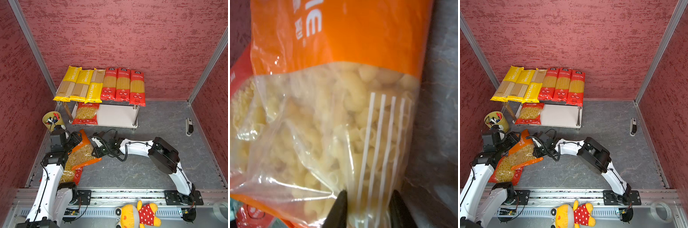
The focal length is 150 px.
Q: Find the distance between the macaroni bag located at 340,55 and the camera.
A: 8.1 cm.
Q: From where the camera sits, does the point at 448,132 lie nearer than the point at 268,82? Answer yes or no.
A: Yes.
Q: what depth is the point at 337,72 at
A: 8.4 cm.
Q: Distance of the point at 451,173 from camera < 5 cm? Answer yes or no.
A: No.
